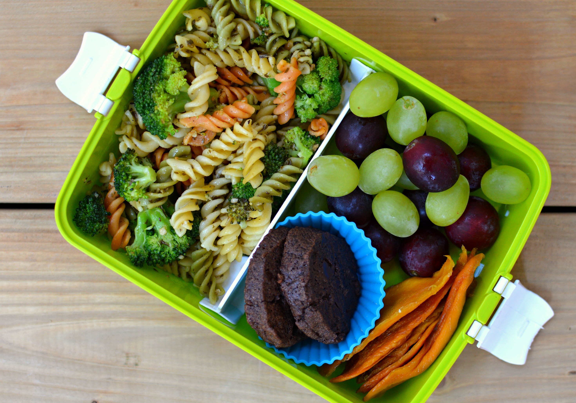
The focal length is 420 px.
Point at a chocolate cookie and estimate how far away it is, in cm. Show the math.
Pixel: (269, 294)
Opposite edges: (270, 229), (274, 345)
Size in pixels = √((274 − 270)² + (345 − 229)²) = 116 px
Physical size ≈ 4.9 cm
Depth = focal length × physical size / size in pixels = 420 × 4.9 / 116 = 17.7 cm
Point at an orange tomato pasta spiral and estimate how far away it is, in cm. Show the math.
Pixel: (221, 117)
Opposite edges: (182, 125), (255, 108)
Size in pixels = √((255 − 182)² + (125 − 108)²) = 75 px
Physical size ≈ 3.5 cm
Depth = focal length × physical size / size in pixels = 420 × 3.5 / 75 = 19.6 cm
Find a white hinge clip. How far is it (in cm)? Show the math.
Pixel: (512, 323)
Opposite edges: (493, 354), (530, 292)
Size in pixels = √((530 − 493)² + (354 − 292)²) = 72 px
Physical size ≈ 3.7 cm
Depth = focal length × physical size / size in pixels = 420 × 3.7 / 72 = 21.6 cm
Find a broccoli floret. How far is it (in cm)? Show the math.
Pixel: (161, 94)
Opposite edges: (156, 135), (166, 55)
Size in pixels = √((166 − 156)² + (135 − 55)²) = 81 px
Physical size ≈ 3.6 cm
Depth = focal length × physical size / size in pixels = 420 × 3.6 / 81 = 18.7 cm
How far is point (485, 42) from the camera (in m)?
0.22
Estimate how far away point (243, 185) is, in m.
0.20
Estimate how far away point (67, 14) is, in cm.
22.5
